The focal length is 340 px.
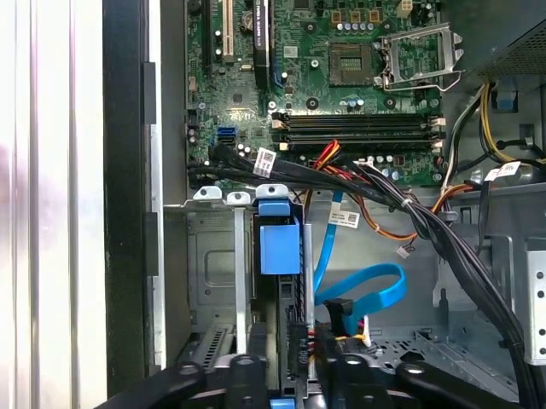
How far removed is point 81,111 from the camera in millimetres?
340

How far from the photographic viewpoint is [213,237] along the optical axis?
33.4cm

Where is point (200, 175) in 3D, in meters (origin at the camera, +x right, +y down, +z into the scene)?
(-0.065, -0.030, 0.311)

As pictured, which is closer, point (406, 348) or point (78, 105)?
point (406, 348)

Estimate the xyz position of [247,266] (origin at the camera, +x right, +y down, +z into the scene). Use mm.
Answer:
(-13, 32, 186)

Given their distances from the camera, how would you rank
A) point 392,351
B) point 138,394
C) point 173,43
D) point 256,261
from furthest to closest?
point 392,351 > point 173,43 > point 256,261 > point 138,394

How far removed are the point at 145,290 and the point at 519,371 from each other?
22.0 cm

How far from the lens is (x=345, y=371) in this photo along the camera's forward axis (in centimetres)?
10.8

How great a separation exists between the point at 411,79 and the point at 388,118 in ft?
0.135

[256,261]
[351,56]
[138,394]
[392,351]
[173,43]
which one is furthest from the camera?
[351,56]

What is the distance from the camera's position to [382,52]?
323 mm

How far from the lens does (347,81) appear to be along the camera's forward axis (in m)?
0.324

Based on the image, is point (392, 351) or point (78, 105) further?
point (78, 105)

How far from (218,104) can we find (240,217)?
176 mm

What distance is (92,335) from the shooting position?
1.101 feet

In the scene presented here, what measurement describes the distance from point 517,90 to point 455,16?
100 mm

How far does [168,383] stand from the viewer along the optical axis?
98mm

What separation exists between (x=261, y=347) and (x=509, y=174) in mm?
218

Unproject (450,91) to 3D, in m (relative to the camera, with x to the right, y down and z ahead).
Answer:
(0.179, -0.117, 0.335)

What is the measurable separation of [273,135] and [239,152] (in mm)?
35

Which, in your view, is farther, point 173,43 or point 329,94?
point 329,94

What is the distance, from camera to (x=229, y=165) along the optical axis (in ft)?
0.885

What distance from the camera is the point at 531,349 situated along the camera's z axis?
0.179m
